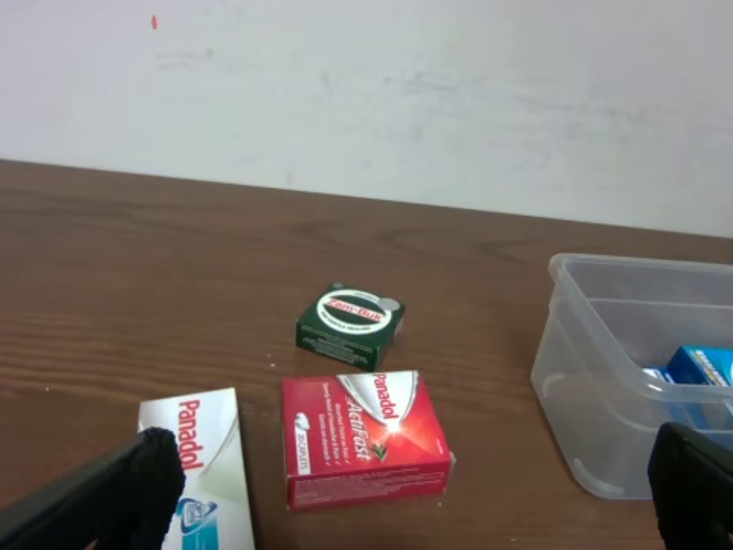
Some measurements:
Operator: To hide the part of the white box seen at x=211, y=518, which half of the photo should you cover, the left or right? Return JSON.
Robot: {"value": "left"}
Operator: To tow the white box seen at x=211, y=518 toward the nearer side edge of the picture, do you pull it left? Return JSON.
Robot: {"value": "yes"}
